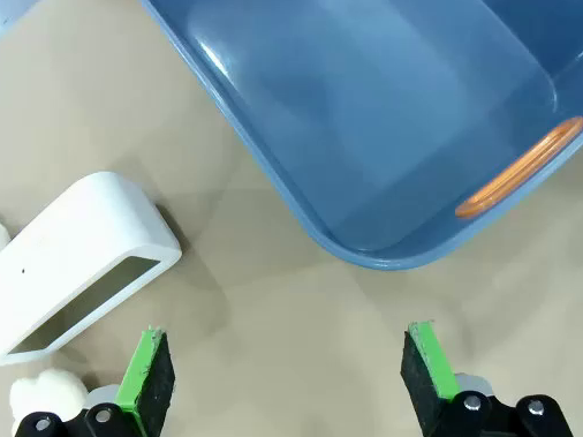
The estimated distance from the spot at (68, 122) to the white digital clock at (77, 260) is 0.144 m.
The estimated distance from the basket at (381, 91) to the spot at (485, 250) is 0.118 m.
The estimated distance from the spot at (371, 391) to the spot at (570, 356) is 0.136 m.
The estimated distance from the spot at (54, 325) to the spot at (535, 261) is 0.296 m.
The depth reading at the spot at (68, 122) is 0.277 m.
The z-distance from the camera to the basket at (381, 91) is 0.253 m.
